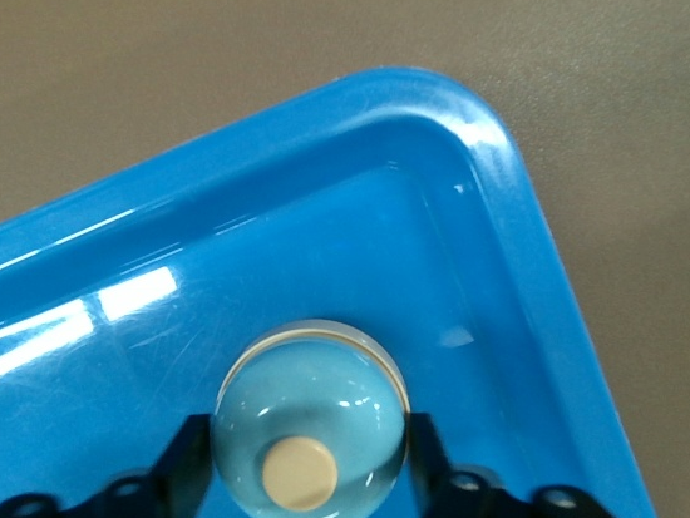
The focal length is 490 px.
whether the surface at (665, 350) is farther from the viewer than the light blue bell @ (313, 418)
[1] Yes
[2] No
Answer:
[1]
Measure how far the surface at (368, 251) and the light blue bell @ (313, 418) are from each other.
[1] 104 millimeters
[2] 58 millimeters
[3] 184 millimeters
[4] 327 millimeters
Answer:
[2]
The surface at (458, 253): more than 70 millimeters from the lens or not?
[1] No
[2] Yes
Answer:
[2]
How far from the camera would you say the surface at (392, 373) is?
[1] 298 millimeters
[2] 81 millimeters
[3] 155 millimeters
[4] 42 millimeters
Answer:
[3]
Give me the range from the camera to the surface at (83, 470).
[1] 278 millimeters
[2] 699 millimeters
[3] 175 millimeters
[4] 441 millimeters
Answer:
[3]
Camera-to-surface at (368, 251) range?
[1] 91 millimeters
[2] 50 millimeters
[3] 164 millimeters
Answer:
[3]
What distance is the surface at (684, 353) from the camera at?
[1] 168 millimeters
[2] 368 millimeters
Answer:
[1]
